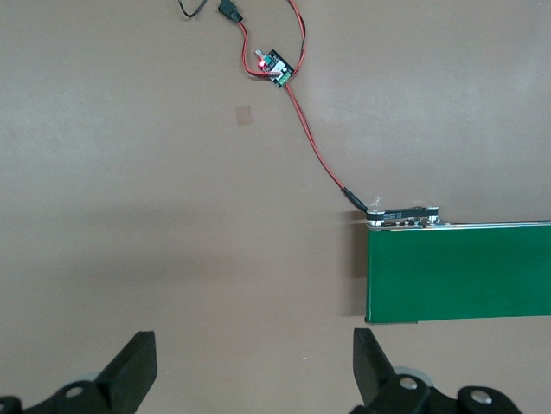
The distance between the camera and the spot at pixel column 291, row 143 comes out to 0.544 meters.
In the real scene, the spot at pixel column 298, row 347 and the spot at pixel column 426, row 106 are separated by 0.465 meters, point to point.
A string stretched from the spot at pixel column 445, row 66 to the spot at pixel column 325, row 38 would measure 0.196 meters.
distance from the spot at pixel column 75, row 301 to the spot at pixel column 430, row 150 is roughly 0.655 meters
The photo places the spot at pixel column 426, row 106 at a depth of 0.540 meters.
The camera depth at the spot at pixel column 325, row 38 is 0.520 meters.
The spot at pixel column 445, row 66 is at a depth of 0.531 meters.
